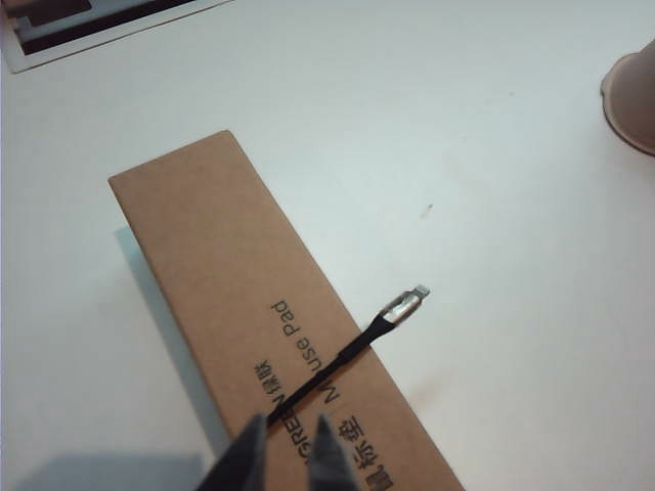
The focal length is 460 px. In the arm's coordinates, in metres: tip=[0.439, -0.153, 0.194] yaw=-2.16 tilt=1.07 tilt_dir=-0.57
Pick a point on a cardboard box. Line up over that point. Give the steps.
Cardboard box: at (268, 328)
Where the gripper would land: (312, 480)
Offset right in the picture ≈ -0.021 m
Offset up in the picture ≈ 0.055 m
Picture right, in the arm's axes = (cos(yaw), sin(yaw)) = (cos(-2.16), sin(-2.16)) = (-0.556, -0.831)
Picture up, in the arm's axes = (-sin(yaw), cos(yaw)) = (0.831, -0.556)
Move = offset right × picture right + offset up × picture up = -0.021 × (-0.556, -0.831) + 0.055 × (0.831, -0.556) = (0.057, -0.013) m
New position = tip + move = (0.439, -0.153) + (0.057, -0.013) = (0.496, -0.166) m
Distance to move = √(0.057² + (-0.013)²) = 0.058 m
Lined up to begin with (within 0.02 m)? 0.058 ≥ 0.02, so no
